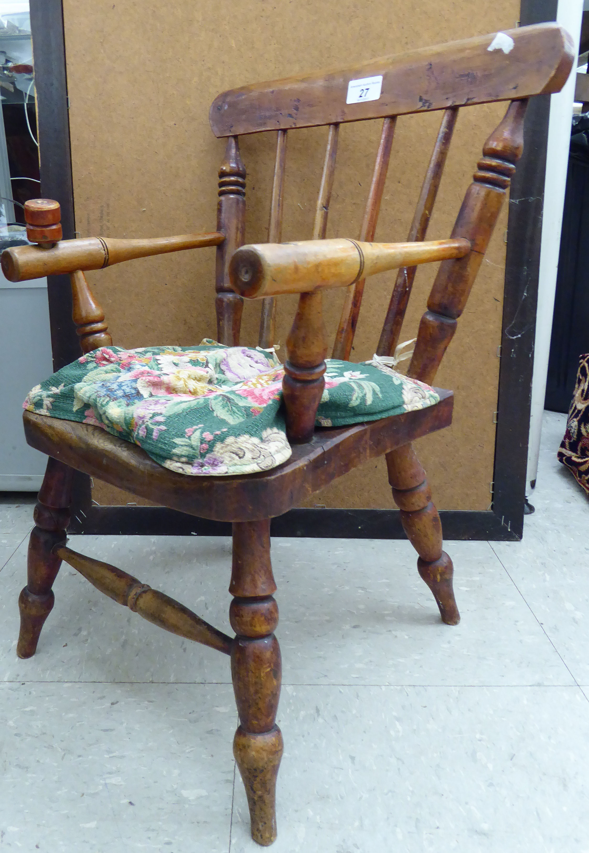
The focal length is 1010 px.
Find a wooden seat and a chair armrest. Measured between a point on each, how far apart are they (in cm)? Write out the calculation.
Wooden seat: at (242, 488), depth ≈ 76.0 cm
Chair armrest: at (326, 265), depth ≈ 72.9 cm
Offset in the image plane ≈ 17.5 cm
Depth offset = 76.0 − 72.9 = 3.1 cm
Straight-line distance = √(offset in the image plane² + depth offset²) = √(17.5² + 3.1²) = 17.8 cm
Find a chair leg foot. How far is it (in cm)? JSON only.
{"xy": [255, 676], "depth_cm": 80.9}
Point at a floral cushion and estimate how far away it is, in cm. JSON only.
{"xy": [211, 403], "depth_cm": 81.1}
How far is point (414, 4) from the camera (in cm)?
115.8
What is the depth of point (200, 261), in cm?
125.9
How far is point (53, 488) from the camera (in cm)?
99.6
